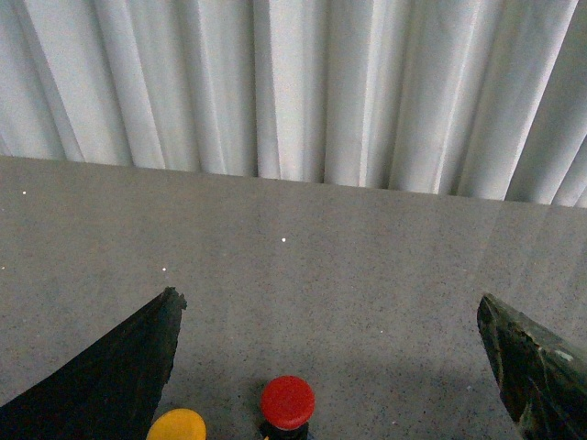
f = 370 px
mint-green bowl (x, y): no mint-green bowl in view
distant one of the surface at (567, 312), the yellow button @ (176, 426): the surface at (567, 312)
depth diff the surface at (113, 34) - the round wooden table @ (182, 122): not found
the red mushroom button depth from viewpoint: 25.0 centimetres
